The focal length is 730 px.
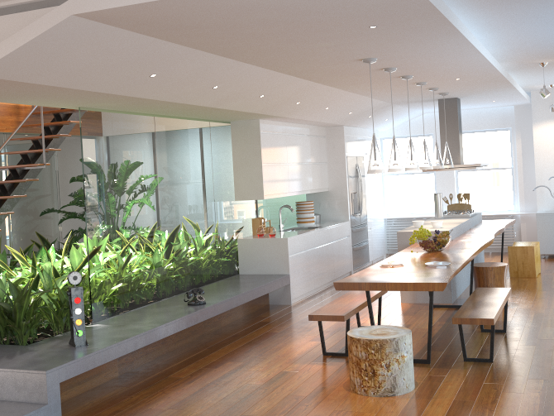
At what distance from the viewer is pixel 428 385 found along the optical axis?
17.4 feet

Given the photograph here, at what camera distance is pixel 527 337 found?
6.58 m

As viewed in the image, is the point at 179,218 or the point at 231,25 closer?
the point at 231,25

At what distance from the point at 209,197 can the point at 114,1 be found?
4.70 m

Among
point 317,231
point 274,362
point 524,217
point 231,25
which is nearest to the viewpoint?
point 231,25

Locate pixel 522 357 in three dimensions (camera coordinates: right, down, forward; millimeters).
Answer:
(1969, 1196, 5907)

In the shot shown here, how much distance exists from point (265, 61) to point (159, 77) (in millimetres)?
953

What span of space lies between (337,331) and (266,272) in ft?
6.23

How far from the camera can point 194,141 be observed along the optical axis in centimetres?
823

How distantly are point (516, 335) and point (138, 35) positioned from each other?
4.29 meters

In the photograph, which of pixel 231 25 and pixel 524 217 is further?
pixel 524 217

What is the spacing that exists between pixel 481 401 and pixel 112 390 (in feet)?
8.94

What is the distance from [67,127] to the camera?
29.1 feet

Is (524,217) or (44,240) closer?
(44,240)

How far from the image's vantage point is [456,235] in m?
8.84

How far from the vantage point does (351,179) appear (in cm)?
1131

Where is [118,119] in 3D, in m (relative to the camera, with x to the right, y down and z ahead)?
(-1.49, -0.83, 6.89)

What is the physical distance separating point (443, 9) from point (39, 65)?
257 centimetres

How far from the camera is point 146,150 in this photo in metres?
7.32

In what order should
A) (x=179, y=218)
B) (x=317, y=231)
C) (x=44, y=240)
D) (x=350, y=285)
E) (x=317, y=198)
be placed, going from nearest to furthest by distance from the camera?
(x=350, y=285) → (x=179, y=218) → (x=44, y=240) → (x=317, y=231) → (x=317, y=198)

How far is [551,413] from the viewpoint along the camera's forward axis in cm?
458

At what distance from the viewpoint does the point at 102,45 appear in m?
4.62

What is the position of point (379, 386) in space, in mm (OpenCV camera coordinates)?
(711, 1231, 5111)
